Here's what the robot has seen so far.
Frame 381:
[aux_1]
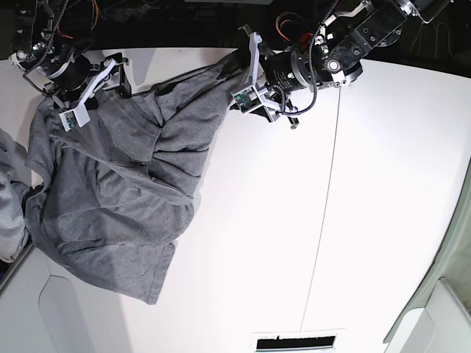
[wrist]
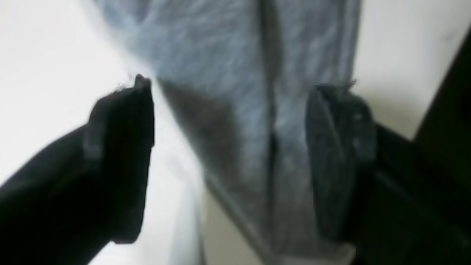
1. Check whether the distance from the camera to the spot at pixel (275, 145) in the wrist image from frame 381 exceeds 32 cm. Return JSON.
{"result": false}
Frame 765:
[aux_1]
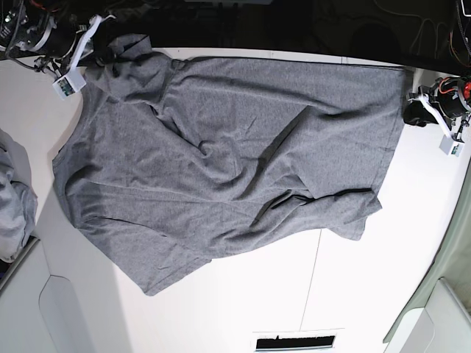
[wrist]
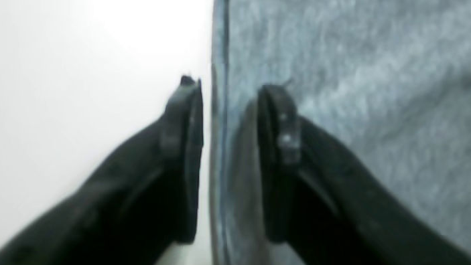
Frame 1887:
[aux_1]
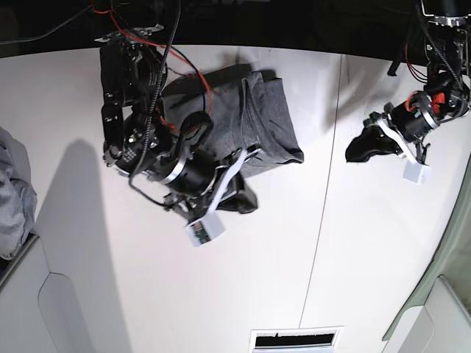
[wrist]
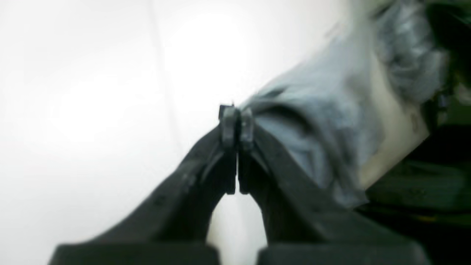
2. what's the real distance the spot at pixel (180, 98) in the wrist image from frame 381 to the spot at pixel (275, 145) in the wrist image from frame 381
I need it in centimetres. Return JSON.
{"result_cm": 4.5}
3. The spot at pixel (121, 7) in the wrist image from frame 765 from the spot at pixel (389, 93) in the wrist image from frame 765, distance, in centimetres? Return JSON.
{"result_cm": 9.1}
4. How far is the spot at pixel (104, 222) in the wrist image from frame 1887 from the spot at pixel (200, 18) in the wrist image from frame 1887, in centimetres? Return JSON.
{"result_cm": 20.2}
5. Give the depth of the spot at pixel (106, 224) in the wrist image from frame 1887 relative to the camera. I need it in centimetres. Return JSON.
{"result_cm": 15.2}
